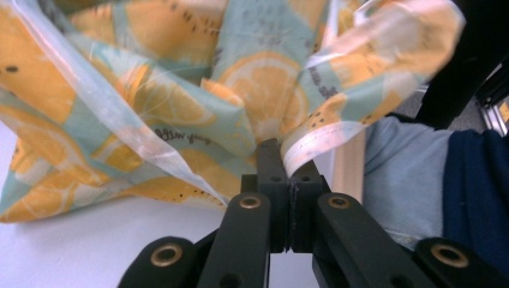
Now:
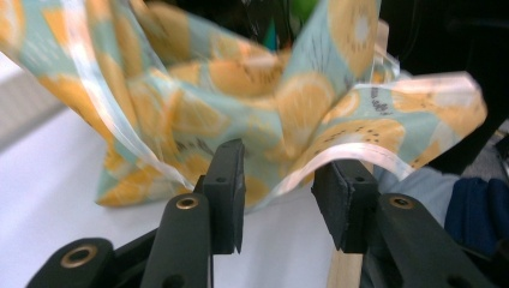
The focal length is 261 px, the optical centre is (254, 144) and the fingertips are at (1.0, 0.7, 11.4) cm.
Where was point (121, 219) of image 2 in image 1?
[43, 238]
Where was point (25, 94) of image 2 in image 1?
out of view
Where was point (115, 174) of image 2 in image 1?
[26, 178]
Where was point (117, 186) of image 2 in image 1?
[27, 194]
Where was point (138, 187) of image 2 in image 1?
[59, 193]
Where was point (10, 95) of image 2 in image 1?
out of view
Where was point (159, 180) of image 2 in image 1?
[87, 180]
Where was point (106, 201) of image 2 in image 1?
[10, 216]
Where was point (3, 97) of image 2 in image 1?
out of view
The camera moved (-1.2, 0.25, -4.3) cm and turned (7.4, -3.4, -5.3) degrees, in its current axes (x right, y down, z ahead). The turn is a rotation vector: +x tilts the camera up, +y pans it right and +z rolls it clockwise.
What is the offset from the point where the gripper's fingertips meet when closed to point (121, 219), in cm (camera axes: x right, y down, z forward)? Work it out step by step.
Match in image 1: (43, 238)
Lens distortion: small
Without the rotation = (43, 238) rotated by (-7.4, 3.4, 5.3) degrees = (49, 253)
Shift in x = 49 - 121 = -72 px
Pixels from centre = 49 - 254 = -205 px
Depth = (focal length × move right - pixels from centre × move ahead) / shift = (261 × (-1.2) - (-205) × (-4.3)) / (-72) = (-313.2 - 881.5) / (-72) = -1194.7 / (-72) = 16.6 cm
Right of the camera = (x - centre x) × depth / focal length = (121 - 254) × 16.6 / 261 = -8.5 cm
Down from the camera = (y - centre y) × depth / focal length = (219 - 144) × 16.6 / 261 = 4.8 cm
From the fingertips = (right, down, depth) - fingertips = (-8.5, 4.8, 16.6) - (1.0, 0.7, 11.4) = (-9.5, 4.1, 5.2) cm
Is that point where the fingertips would close? no
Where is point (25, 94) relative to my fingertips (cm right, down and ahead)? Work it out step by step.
Match in image 1: out of view, so can't triangulate
Estimated depth ≈ 19.3 cm
Right of the camera ≈ -17.1 cm
Down from the camera ≈ -3.7 cm
From the fingertips = (right, down, depth) - fingertips = (-17.1, -3.7, 19.3) - (1.0, 0.7, 11.4) = (-18.1, -4.4, 7.9) cm
Is that point where the fingertips would close? no
